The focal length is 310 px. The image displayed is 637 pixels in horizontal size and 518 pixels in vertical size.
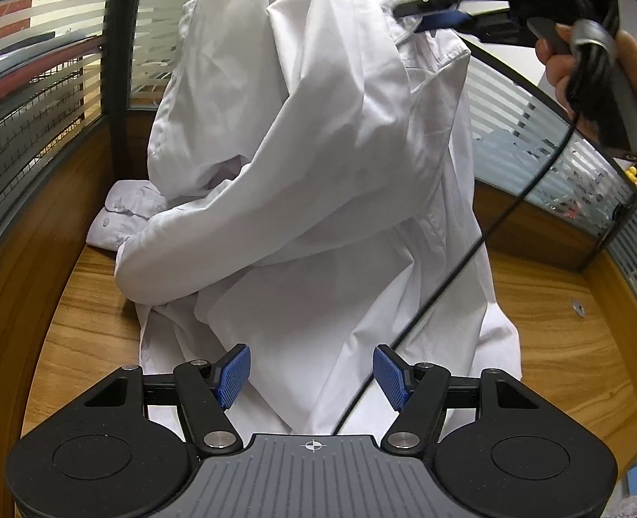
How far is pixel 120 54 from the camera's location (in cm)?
31.6

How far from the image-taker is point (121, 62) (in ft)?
1.07

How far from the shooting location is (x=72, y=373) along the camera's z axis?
0.781 feet

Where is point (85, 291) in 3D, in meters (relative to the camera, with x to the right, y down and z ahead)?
(-0.290, 0.037, 0.306)

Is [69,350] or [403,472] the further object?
[69,350]

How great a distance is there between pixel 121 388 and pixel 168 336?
0.23 metres

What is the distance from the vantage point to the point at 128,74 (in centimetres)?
34.4

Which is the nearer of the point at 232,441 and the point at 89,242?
the point at 232,441

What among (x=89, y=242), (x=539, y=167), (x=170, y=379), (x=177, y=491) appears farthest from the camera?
(x=539, y=167)

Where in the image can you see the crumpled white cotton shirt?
(316, 183)

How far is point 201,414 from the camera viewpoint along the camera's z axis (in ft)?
0.24

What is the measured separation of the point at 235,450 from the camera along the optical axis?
0.06 metres

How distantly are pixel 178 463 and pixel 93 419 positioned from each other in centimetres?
3.2

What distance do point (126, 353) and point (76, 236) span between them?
18.8 cm

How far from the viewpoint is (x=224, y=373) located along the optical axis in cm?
10.7

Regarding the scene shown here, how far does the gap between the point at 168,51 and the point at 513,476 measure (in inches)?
21.04

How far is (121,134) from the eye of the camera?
400 millimetres

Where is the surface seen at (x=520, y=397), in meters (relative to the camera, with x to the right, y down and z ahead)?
(0.068, 0.045, 0.080)
